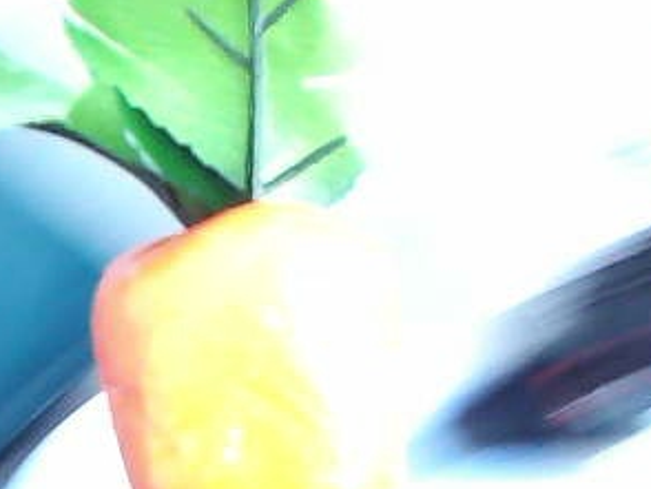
The spot at x=331, y=91 — depth? A rough figure will do.
12 cm
From the camera, how far is the carrot @ x=249, y=474? A rough figure will do.
11 cm
What distance is the spot at x=231, y=56 from the camera at? A rough figure will do.
12 cm
how far away is the spot at x=286, y=120 from the camera in this shot
A rough figure will do.
12 cm
From where this photo was taken, how far away is the spot at x=269, y=410? A rough figure will do.
11 cm
The carrot @ x=249, y=474 and the spot at x=337, y=27: distance? A rough figure will do.
5 cm
how far between the spot at x=240, y=162 and the spot at x=269, y=410
A rough figure will do.
3 cm
Checking: how far is the spot at x=240, y=162 from my camera right now? A rough figure will do.
12 cm
